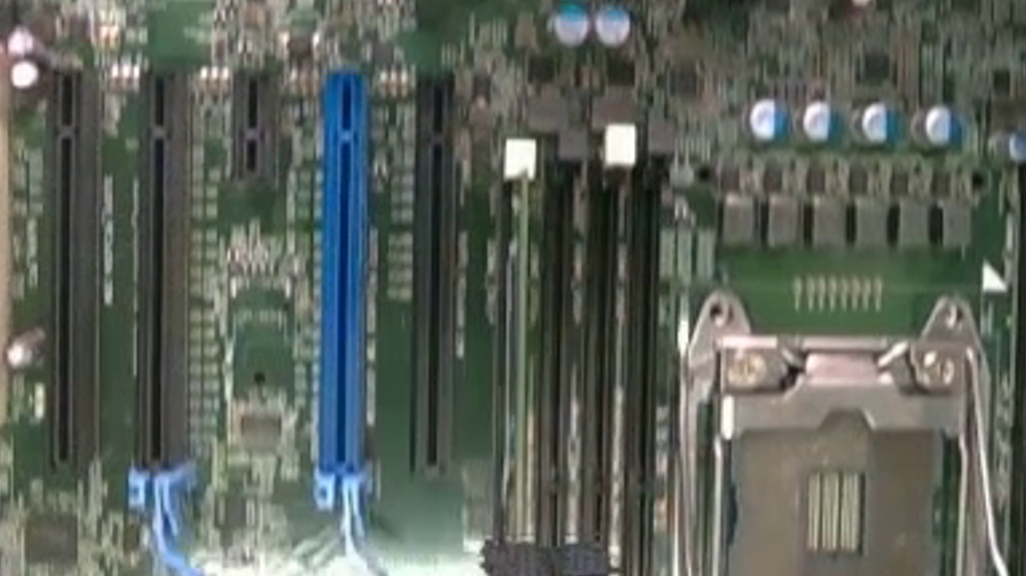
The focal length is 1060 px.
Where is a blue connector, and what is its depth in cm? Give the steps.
Location: (341, 95)
Edge pixels: (339, 505), (348, 74)
Apparent size = sqrt((348 - 339)**2 + (505 - 74)**2) = 431 px
Real size ~ 9.7 cm
Depth = focal length * real size / apparent size = 1060 * 9.7 / 431 = 23.9 cm
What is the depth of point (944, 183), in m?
0.250
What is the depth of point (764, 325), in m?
0.250
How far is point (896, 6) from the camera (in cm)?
25.0
